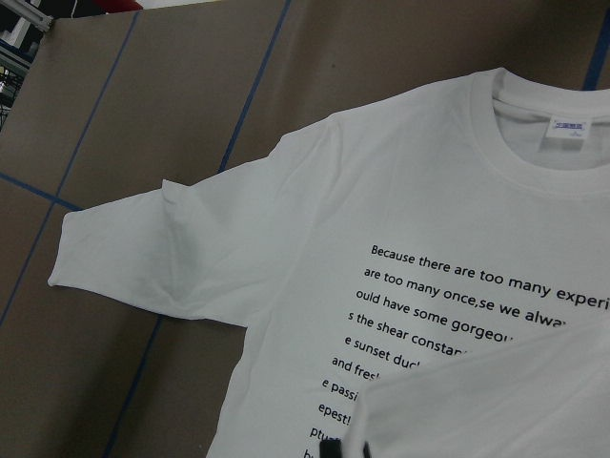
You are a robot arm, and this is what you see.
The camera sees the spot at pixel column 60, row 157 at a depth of 854 millimeters.
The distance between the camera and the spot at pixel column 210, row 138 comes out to 626 millimeters.
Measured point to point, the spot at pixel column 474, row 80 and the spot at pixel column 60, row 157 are 769 millimeters apart.
